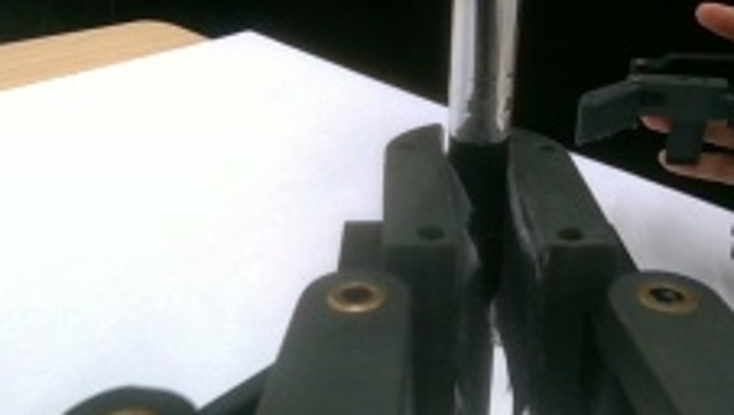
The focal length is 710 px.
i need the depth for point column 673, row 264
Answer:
16.8 in
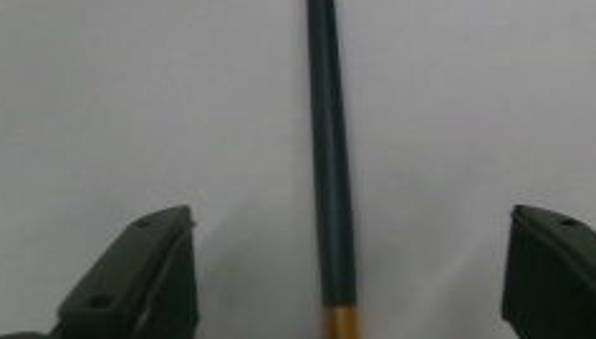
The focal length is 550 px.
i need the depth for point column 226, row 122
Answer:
5.1 in
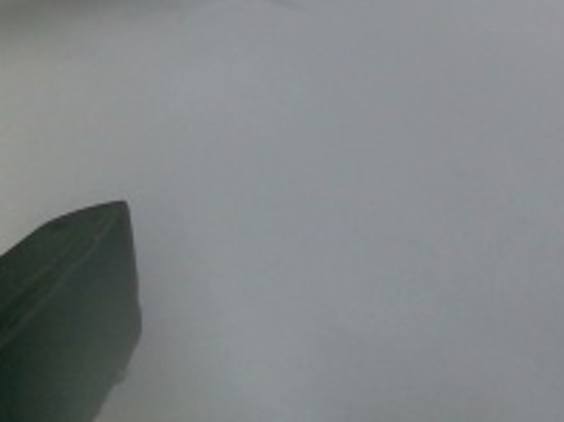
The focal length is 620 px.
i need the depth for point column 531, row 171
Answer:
9.2 in
